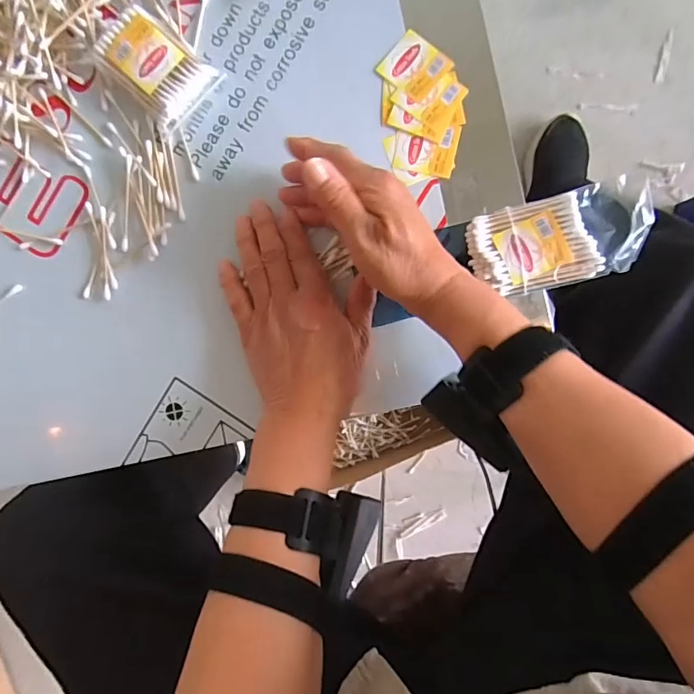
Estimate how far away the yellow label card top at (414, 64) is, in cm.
35.4
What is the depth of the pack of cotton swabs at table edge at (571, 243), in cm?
33.6
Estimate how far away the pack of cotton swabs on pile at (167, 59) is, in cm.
35.8
